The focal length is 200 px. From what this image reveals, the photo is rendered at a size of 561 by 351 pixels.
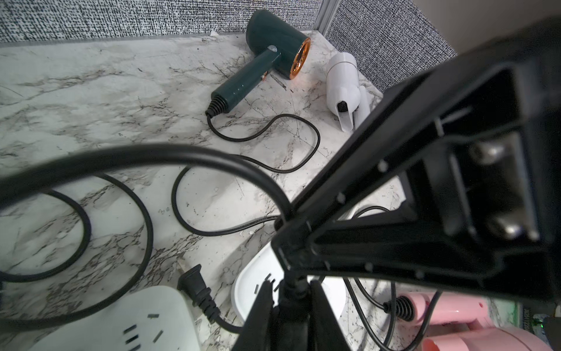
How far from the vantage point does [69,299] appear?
15.0 cm

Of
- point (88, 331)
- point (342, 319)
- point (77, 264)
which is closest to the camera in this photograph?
point (88, 331)

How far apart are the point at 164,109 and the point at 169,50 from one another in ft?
0.400

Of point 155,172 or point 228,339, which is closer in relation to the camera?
point 228,339

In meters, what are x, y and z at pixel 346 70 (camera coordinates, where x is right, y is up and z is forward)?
(0.112, 0.189, 0.367)

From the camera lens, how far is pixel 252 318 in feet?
0.217

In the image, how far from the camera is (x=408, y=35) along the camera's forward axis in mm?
493

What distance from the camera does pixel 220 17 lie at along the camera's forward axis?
0.413 meters

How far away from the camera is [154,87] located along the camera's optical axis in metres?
0.270

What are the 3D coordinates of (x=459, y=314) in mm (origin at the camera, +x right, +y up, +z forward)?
(208, -152, 234)

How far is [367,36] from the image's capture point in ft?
1.816

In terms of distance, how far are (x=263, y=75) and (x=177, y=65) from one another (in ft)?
0.439

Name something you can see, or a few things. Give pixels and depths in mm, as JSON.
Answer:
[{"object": "white socket block", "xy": [252, 282], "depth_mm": 173}]

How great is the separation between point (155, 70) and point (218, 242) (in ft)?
0.835

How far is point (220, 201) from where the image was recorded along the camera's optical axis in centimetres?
22.8

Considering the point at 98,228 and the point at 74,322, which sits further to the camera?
the point at 98,228

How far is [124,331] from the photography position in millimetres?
131

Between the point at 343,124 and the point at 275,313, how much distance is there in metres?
0.340
